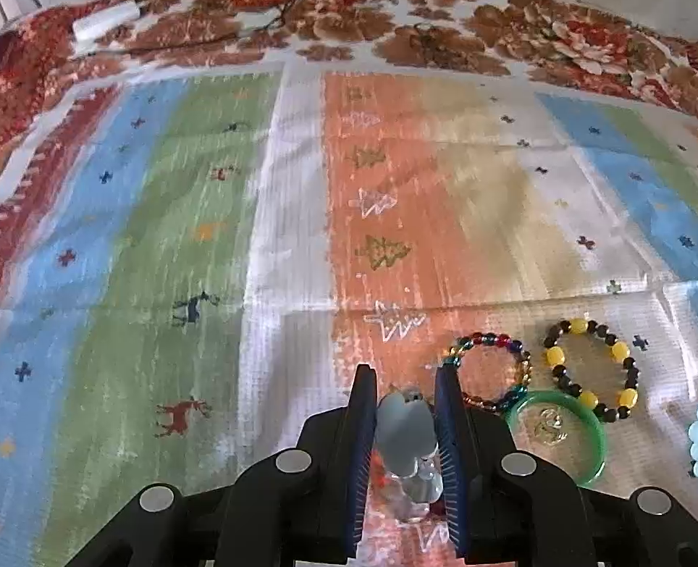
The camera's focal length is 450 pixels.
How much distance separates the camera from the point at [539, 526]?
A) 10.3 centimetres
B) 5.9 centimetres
B)
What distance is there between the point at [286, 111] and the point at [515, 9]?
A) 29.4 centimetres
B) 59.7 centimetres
B)
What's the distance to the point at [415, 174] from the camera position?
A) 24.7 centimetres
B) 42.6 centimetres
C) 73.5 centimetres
B)
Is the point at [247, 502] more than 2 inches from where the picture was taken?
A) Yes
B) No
A)
